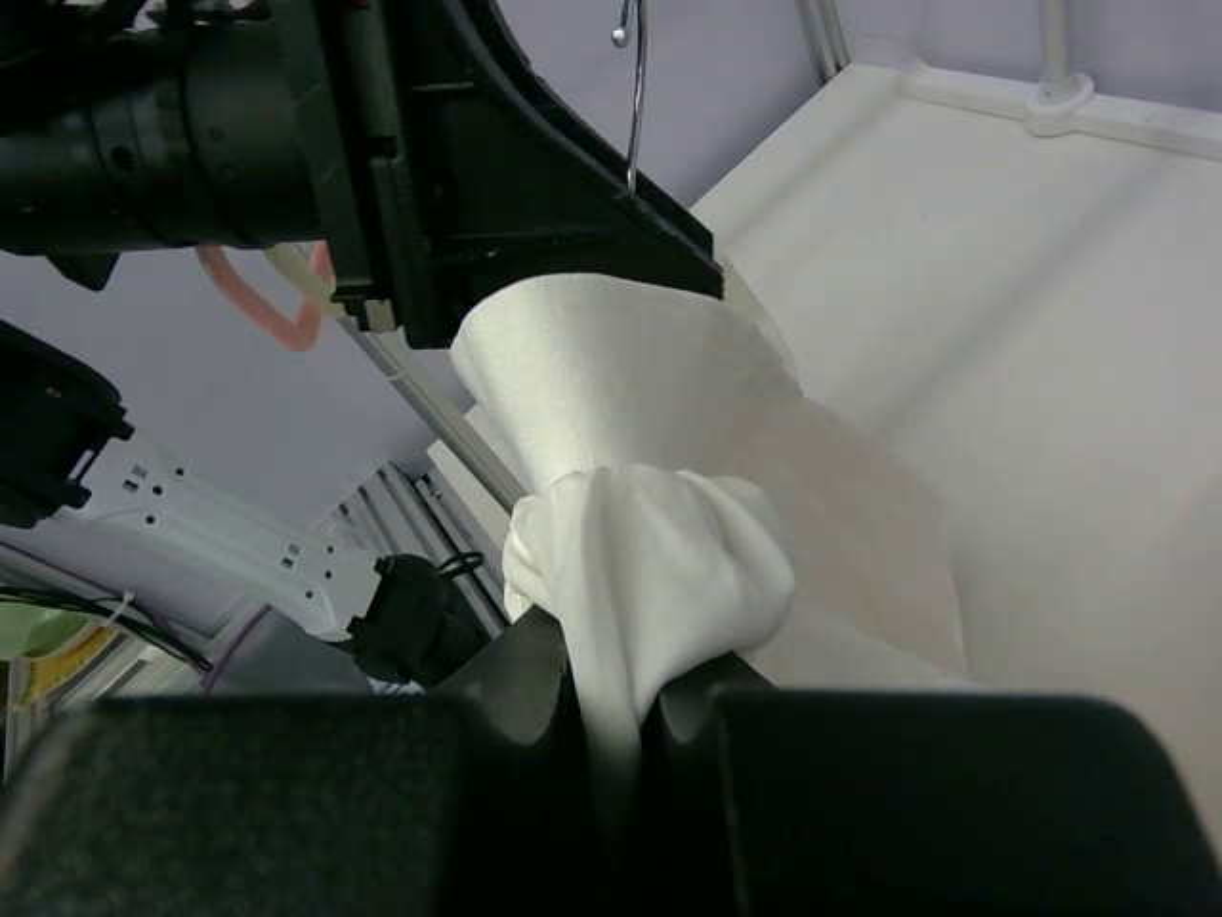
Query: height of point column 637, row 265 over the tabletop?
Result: Approx. 395 millimetres.
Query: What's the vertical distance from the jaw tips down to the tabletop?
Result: Approx. 396 millimetres.
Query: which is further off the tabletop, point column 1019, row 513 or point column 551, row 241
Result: Point column 551, row 241.
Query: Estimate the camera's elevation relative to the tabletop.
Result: Approx. 512 millimetres.
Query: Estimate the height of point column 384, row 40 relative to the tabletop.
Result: Approx. 470 millimetres.
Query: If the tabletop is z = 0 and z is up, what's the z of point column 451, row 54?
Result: Approx. 459 millimetres.
